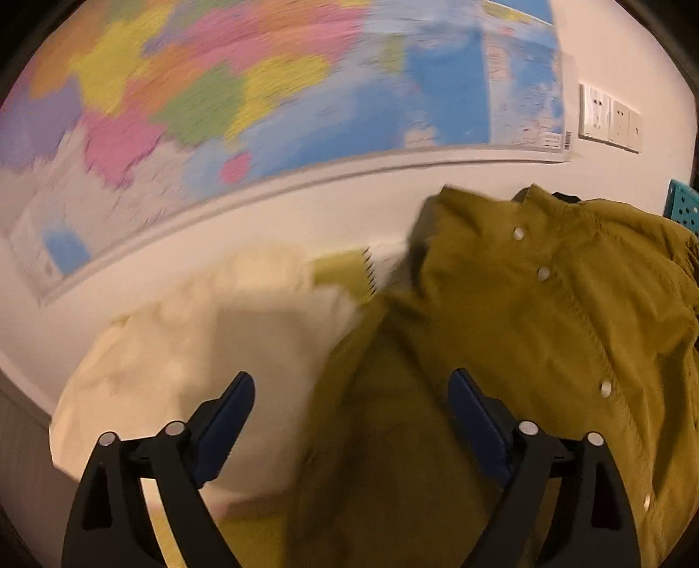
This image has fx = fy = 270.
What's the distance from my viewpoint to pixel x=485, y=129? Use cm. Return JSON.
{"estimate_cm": 24.6}

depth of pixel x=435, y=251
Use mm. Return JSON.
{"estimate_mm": 235}

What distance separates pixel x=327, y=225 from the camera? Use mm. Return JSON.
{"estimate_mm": 311}

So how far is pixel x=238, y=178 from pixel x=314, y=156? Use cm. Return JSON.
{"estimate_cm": 8.5}

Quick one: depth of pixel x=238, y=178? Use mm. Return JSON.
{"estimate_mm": 253}

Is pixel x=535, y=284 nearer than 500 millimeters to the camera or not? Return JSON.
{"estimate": true}

